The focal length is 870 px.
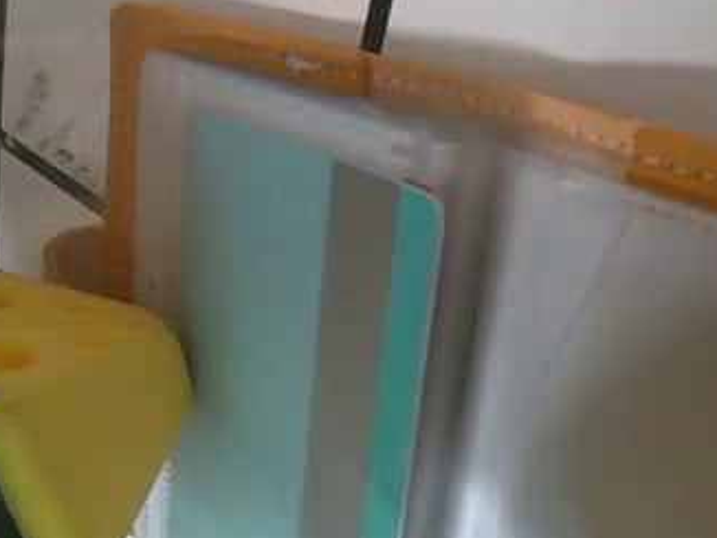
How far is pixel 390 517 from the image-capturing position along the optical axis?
0.12 meters

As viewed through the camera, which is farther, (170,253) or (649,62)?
(170,253)

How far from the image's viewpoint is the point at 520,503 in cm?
11.1

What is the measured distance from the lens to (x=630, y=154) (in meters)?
0.10

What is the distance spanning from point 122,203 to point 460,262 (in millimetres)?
75

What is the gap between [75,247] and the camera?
0.17 m

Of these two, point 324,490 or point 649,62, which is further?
point 324,490

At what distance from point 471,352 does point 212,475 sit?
2.24 inches

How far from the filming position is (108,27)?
0.520 ft

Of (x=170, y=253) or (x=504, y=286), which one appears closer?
(x=504, y=286)

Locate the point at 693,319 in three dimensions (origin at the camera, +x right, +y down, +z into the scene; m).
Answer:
(0.037, 0.006, 0.093)

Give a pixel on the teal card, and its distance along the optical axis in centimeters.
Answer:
(251, 341), 13.0 centimeters

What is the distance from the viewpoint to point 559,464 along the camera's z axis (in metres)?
0.11

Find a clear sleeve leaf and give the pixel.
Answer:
(447, 405)

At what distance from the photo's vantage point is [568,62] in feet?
0.33

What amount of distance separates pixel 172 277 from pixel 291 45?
0.04 metres

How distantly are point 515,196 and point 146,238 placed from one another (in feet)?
0.23

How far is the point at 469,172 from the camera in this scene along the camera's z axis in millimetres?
102

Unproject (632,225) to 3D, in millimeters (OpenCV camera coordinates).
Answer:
(31, -5, 96)
